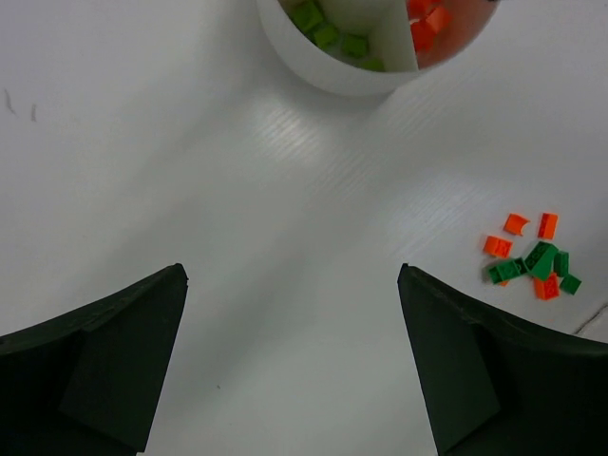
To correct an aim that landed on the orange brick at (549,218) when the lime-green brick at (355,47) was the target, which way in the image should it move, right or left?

Left.

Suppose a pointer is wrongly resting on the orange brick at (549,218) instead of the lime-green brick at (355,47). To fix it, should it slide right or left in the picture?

Left.

